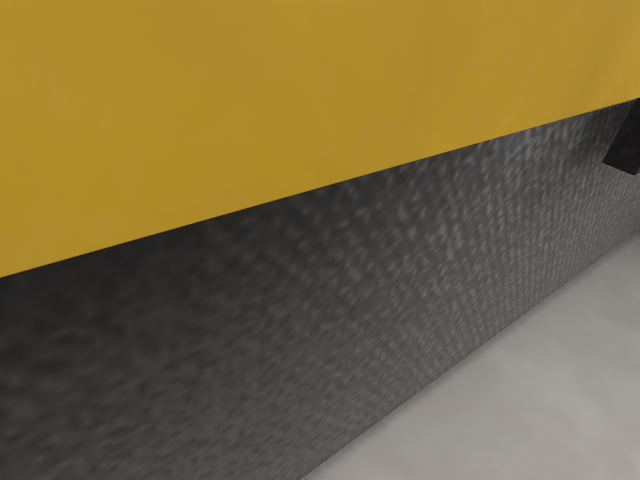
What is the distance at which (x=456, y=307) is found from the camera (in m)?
1.455

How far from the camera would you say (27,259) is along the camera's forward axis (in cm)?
26.9

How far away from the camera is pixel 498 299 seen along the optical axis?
1725 millimetres

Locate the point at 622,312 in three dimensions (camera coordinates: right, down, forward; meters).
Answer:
(1.599, 0.383, 2.266)

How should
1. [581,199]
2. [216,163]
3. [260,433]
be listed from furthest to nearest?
[581,199], [260,433], [216,163]

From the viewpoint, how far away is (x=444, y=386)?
1.754 meters

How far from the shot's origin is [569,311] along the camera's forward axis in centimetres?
222.3

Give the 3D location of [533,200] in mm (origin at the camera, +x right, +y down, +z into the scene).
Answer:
(682, -126, 1370)

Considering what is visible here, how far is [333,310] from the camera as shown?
0.947 meters

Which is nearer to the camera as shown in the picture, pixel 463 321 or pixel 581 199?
pixel 463 321

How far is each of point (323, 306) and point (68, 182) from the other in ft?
2.277

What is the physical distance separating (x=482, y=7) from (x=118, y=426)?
0.781 m

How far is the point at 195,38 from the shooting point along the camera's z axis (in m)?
0.262

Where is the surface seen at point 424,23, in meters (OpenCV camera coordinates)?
(0.092, -0.190, 0.375)

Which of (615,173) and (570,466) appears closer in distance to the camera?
(570,466)

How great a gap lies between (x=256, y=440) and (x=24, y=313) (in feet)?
2.319

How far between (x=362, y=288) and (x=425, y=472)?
0.875 metres

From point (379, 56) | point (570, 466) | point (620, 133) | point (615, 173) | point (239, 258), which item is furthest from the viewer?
point (615, 173)

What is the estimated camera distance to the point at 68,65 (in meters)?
0.228

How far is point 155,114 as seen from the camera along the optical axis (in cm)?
27.1

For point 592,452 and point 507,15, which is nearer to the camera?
point 507,15

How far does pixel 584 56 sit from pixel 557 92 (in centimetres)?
5.9

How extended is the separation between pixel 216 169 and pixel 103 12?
122 millimetres
